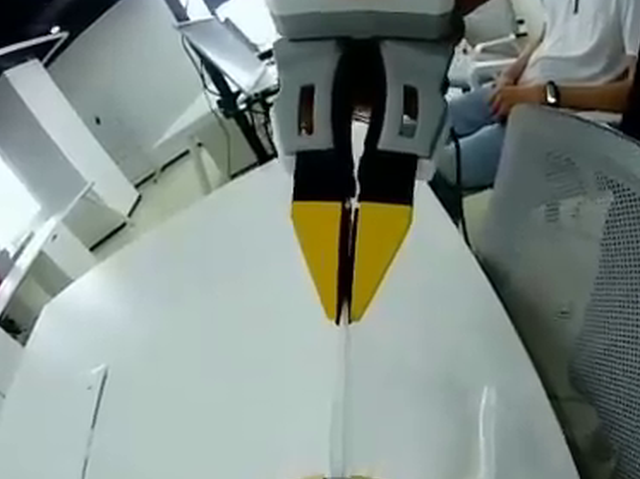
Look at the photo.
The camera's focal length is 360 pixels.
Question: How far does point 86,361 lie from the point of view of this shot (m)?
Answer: 0.58 metres

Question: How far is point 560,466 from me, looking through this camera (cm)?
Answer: 18 centimetres

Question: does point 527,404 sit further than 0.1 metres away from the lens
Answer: Yep

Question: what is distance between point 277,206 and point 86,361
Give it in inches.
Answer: 19 inches

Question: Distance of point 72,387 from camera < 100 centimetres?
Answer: Yep

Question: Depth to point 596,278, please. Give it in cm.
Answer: 22 centimetres

